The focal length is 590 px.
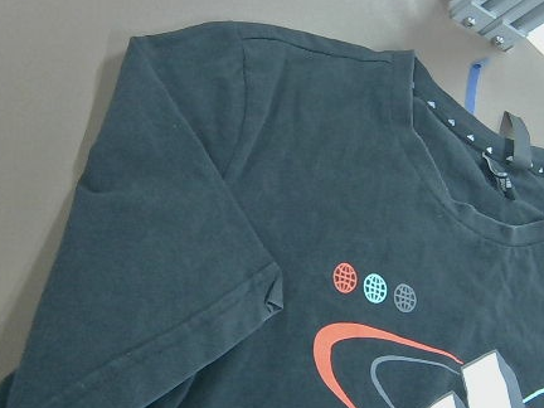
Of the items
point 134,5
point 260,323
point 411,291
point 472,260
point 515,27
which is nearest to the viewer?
point 260,323

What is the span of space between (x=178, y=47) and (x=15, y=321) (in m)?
0.170

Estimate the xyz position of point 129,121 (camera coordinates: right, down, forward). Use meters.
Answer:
(-0.073, -0.042, 0.302)

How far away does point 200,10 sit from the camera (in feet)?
1.164

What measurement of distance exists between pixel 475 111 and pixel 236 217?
9.25 inches

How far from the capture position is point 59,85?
30.0 cm

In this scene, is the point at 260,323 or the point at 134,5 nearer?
the point at 260,323

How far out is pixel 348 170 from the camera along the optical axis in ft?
1.201

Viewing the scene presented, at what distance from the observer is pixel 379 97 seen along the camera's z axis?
393mm

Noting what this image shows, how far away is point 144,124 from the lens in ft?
1.001

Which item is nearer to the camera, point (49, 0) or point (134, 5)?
point (49, 0)

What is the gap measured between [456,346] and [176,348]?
0.192 metres

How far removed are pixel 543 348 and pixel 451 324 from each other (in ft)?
0.281

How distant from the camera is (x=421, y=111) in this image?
0.409 metres

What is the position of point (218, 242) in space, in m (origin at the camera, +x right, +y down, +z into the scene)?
(-0.028, 0.020, 0.302)

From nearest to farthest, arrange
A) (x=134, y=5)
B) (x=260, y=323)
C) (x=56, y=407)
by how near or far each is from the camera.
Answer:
(x=56, y=407) → (x=260, y=323) → (x=134, y=5)

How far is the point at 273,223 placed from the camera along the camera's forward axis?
331mm

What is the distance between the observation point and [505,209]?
0.421 metres

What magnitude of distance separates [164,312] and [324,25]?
23.0cm

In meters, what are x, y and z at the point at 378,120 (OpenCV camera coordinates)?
(0.071, -0.056, 0.389)

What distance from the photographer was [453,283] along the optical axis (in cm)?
38.2

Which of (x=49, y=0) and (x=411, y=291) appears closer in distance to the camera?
(x=49, y=0)

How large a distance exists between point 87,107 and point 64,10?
0.179 feet
